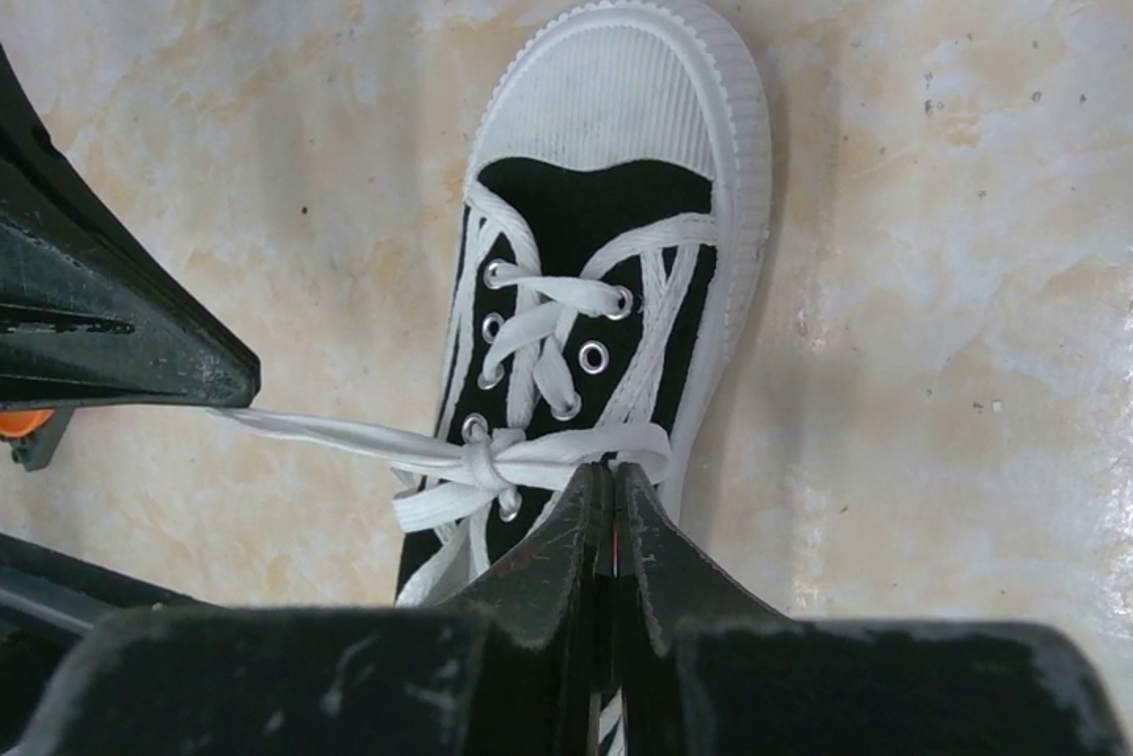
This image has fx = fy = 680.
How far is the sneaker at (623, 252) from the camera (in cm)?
18.2
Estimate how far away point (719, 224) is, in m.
0.173
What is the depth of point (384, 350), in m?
0.276
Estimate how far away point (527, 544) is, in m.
0.098
